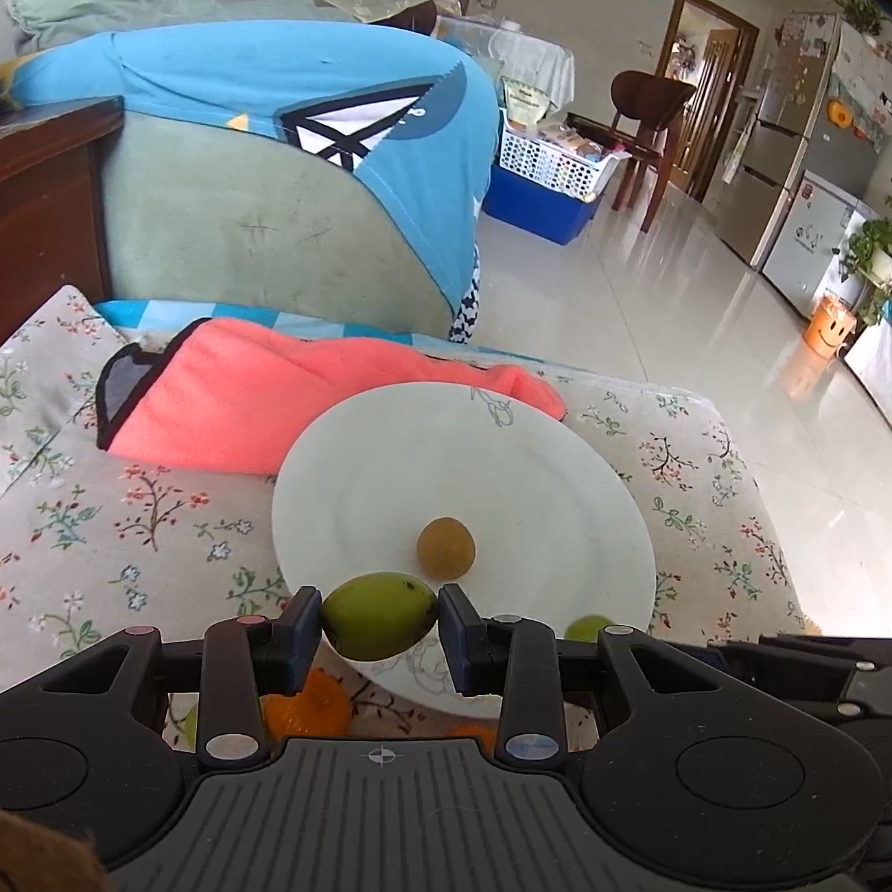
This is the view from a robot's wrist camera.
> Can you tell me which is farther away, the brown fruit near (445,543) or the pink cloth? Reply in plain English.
Between the brown fruit near (445,543) and the pink cloth, the object deeper in the scene is the pink cloth.
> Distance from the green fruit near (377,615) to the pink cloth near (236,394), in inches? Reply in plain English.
The distance from the pink cloth near (236,394) to the green fruit near (377,615) is 7.5 inches.
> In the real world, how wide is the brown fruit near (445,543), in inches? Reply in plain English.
Width-wise, the brown fruit near (445,543) comes in at 1.1 inches.
